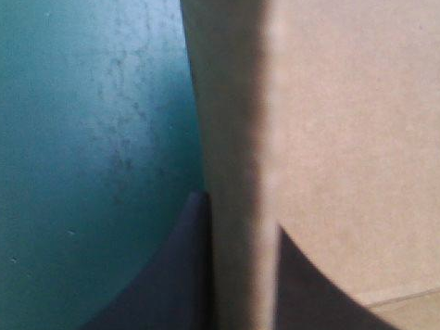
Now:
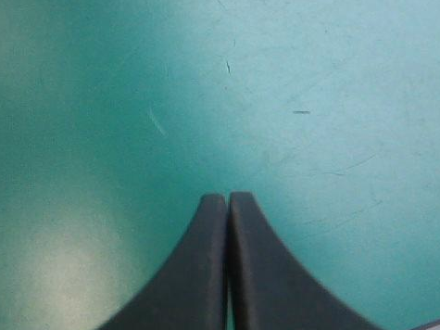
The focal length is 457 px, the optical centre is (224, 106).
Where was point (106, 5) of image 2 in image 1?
out of view
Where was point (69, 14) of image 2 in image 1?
out of view
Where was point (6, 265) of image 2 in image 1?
out of view
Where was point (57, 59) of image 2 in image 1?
out of view
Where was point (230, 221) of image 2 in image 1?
on the gripper
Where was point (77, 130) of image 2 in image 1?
out of view
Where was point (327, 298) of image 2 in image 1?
on the gripper
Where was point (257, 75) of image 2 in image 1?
out of view
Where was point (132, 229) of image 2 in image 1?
out of view
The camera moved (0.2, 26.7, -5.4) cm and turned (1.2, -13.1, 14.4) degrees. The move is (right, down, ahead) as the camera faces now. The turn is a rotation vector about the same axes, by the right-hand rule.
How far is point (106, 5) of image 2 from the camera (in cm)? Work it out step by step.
In image 1: out of view, so can't triangulate
Estimated depth ≈ 28.9 cm
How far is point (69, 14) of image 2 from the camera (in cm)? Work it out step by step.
In image 1: out of view, so can't triangulate
Estimated depth ≈ 28.9 cm
